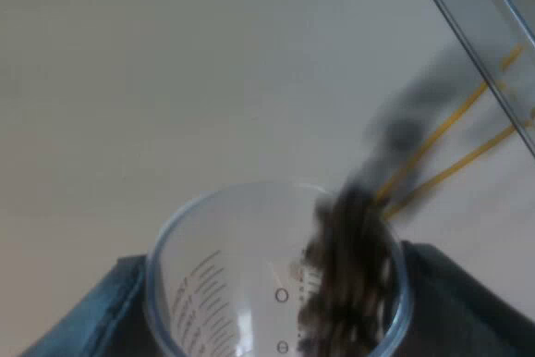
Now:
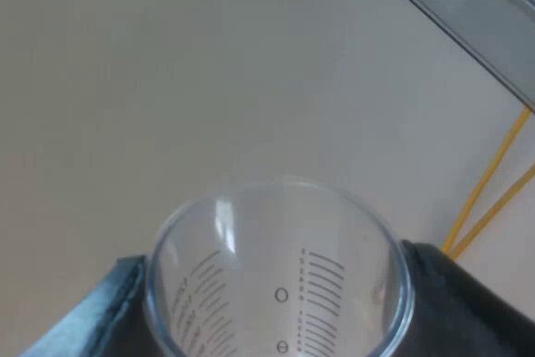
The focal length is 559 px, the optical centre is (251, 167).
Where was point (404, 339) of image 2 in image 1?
on the gripper
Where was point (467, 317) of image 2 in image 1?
on the gripper
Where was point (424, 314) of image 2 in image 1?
on the gripper
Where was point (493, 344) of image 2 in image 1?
on the gripper
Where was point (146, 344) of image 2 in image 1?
on the gripper
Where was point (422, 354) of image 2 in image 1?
on the gripper
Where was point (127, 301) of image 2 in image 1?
on the gripper
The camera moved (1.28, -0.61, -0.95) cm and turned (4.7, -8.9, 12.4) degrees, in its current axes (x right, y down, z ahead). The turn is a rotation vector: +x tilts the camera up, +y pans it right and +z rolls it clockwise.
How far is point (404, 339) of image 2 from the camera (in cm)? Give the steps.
Match in image 1: it moves with the camera, so can't triangulate
Depth by eye ≈ 10.0 cm
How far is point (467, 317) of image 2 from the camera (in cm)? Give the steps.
Match in image 1: it moves with the camera, so can't triangulate
Depth by eye ≈ 8.6 cm
